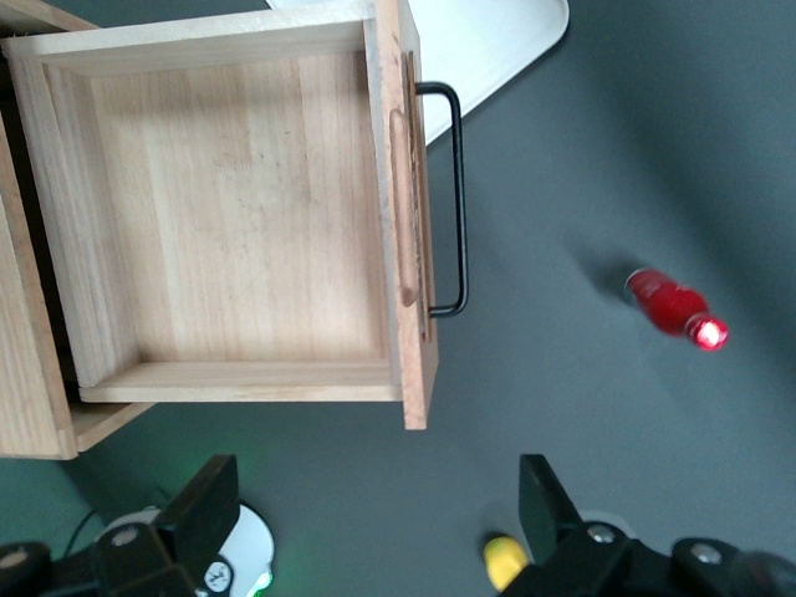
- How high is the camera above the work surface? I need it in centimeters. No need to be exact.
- About 62 cm
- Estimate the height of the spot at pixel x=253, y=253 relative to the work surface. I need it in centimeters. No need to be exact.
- About 21 cm
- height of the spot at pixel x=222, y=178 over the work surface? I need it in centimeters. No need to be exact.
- About 21 cm
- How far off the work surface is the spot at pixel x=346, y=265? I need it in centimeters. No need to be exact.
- About 21 cm
